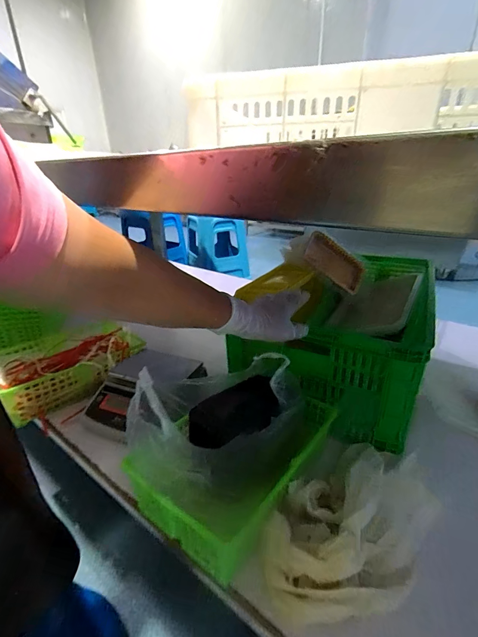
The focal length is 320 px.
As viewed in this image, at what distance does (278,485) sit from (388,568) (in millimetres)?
164

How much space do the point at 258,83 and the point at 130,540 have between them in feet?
2.85

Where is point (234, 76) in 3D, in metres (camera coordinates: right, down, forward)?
(-0.005, -0.321, 0.422)

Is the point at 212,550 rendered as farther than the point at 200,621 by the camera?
No

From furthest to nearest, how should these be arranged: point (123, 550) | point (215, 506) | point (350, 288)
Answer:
point (350, 288) > point (123, 550) > point (215, 506)

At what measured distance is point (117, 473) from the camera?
58.1 cm

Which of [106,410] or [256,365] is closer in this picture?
[256,365]

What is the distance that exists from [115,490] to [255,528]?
0.893 feet

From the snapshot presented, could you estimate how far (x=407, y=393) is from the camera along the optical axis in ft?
1.87

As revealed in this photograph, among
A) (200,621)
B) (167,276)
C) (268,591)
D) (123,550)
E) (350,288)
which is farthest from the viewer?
(350,288)

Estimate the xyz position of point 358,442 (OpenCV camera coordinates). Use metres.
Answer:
(0.241, 0.250, 0.643)

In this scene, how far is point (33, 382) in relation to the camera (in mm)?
683

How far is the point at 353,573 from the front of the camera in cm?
39.0

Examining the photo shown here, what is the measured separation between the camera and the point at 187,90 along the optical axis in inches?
18.04

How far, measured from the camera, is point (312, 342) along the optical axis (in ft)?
2.03

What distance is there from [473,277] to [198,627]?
2422 mm

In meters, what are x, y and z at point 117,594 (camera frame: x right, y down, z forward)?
(-0.228, 0.519, 0.601)

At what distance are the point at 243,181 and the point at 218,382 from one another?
0.43 m

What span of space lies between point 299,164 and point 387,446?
24.37 inches

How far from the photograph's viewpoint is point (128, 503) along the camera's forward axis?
0.55 metres

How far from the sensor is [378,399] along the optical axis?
1.976ft

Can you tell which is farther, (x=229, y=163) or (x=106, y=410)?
(x=106, y=410)

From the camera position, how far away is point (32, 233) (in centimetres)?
18.6
